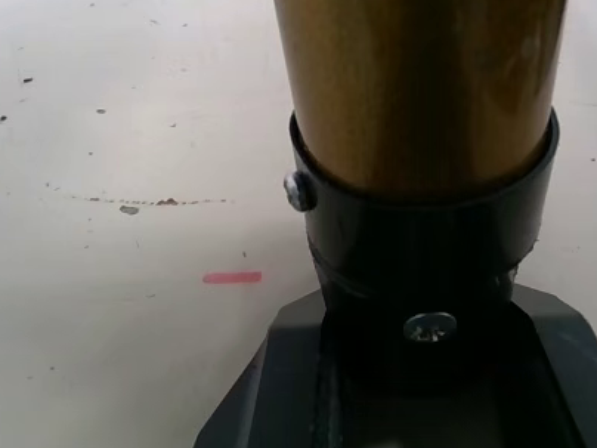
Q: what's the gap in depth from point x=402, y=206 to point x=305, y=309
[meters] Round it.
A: 0.02 meters
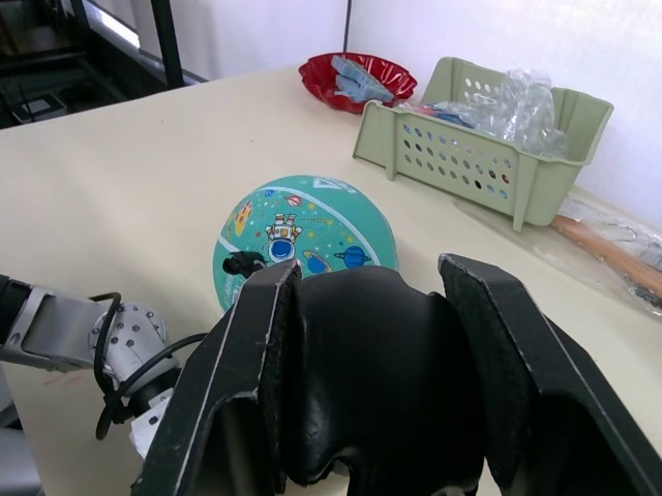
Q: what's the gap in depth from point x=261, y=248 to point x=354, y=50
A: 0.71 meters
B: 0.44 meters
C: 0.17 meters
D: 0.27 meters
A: A
